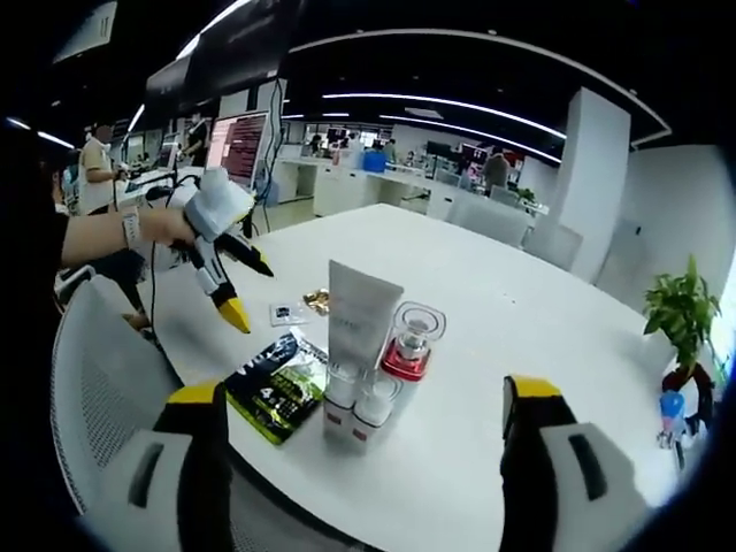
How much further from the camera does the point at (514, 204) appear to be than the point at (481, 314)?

Approximately 2466 mm

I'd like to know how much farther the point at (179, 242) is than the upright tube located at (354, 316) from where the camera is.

Approximately 58 mm

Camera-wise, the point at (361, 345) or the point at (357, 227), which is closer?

The point at (361, 345)

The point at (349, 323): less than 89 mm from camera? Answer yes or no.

No

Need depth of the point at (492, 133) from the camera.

Approximately 4045 mm

